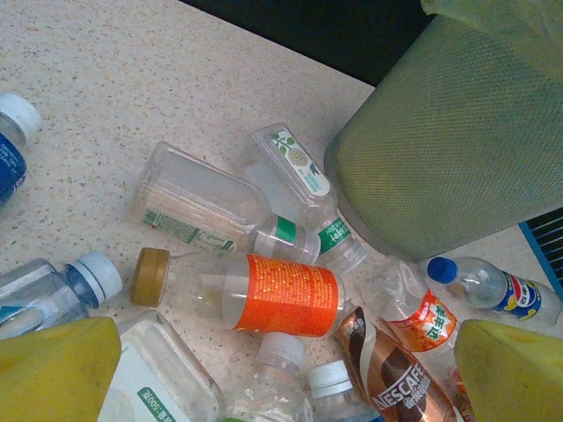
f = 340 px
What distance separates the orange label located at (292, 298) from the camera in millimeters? 250 mm.
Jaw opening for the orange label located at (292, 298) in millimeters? 52 mm.
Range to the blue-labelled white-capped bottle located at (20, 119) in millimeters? 227 mm.
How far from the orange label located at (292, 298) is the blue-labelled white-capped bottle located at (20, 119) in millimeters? 223 mm.
